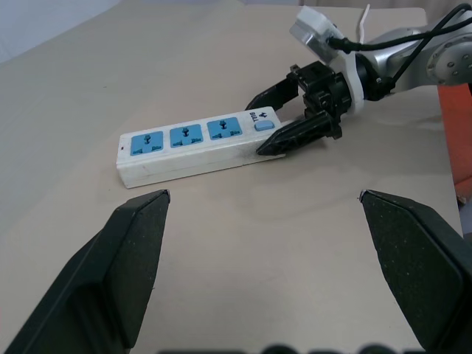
### If the camera photo were rotated 360 degrees, which side of the pale blue switch would the power strip appear on: left or right?
left

### If the arm must grab whichever item is horizontally nearer the left edge of the image, which does it take, the pale blue switch or the power strip?
the power strip

